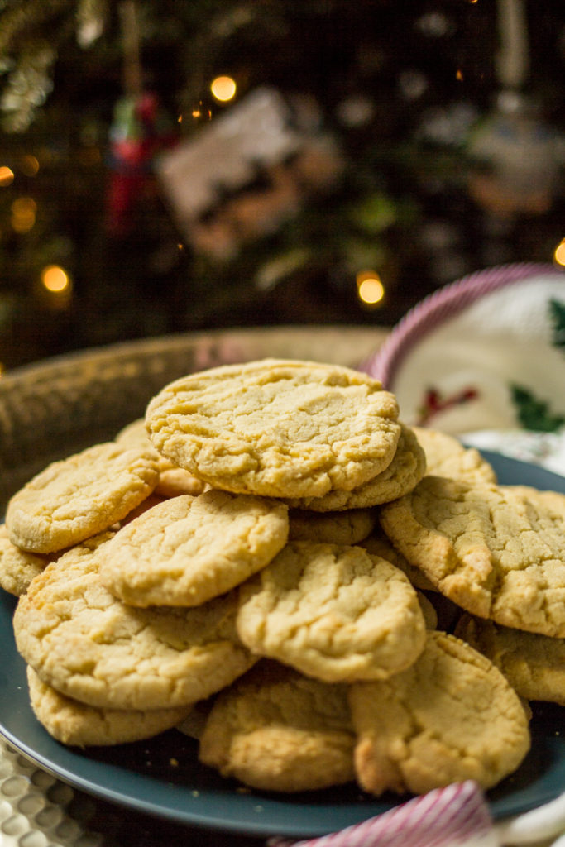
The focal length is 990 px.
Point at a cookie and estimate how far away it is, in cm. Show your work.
Position in the image: (275, 428)
Opposite edges: (146, 423), (397, 430)
Size in pixels = sqrt((397 - 146)^2 + (430 - 423)^2) = 251 px
Real size ≈ 7.4 cm
Depth = focal length * real size / size in pixels = 990 * 7.4 / 251 = 29.2 cm
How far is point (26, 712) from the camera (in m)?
0.27
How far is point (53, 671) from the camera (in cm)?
26.4
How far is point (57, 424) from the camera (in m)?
0.43
